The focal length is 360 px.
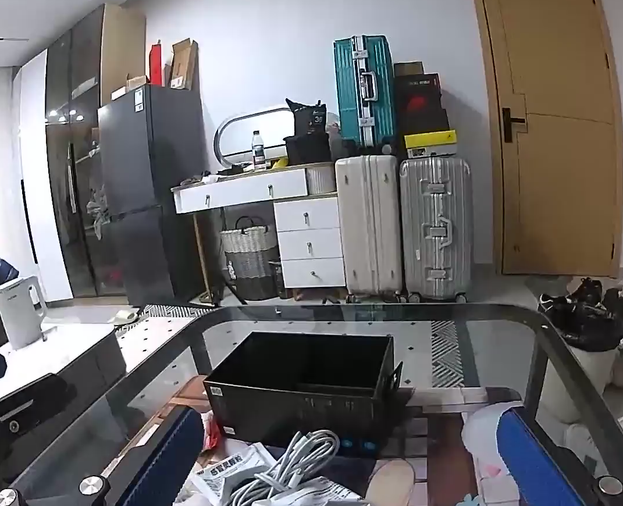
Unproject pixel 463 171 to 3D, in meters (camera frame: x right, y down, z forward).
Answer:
(0.673, -0.388, 1.492)

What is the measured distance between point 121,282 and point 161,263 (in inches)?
21.84

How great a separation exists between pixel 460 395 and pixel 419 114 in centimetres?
159.3

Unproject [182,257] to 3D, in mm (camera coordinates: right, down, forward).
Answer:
(-818, 11, 2163)

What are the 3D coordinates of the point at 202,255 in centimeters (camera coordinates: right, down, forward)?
(-67.3, 0.2, 213.1)

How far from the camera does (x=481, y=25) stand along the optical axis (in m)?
1.663

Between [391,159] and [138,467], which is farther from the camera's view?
[391,159]

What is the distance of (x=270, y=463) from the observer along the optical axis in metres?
0.279

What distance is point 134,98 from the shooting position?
6.100 ft

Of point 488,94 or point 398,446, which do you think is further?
point 488,94

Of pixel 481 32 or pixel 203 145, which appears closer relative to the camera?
pixel 481 32

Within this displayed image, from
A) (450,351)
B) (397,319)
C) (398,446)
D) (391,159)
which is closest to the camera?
(398,446)

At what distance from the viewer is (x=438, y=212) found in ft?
5.159

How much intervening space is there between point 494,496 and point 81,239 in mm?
2951

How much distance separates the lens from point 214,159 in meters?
2.335

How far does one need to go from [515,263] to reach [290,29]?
2080 millimetres

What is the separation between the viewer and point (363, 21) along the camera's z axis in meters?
1.875

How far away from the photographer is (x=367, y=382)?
371 millimetres

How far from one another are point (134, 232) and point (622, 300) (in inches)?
108.08

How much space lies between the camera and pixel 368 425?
11.07 inches

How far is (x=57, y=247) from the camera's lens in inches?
97.22

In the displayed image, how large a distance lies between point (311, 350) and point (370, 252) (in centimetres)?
138.4

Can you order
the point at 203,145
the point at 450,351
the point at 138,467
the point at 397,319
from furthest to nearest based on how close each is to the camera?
1. the point at 203,145
2. the point at 397,319
3. the point at 450,351
4. the point at 138,467
